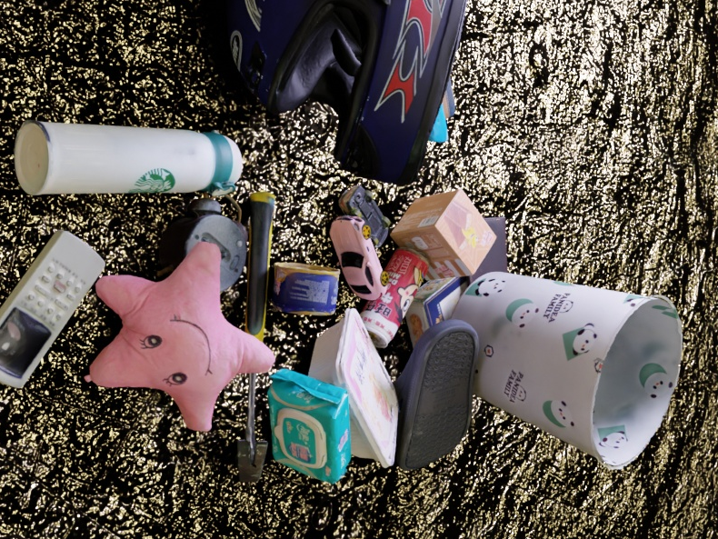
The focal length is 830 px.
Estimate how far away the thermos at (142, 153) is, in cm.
82.1
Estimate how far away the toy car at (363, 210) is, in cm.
108.9
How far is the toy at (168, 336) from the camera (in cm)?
84.1
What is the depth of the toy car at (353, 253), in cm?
107.0
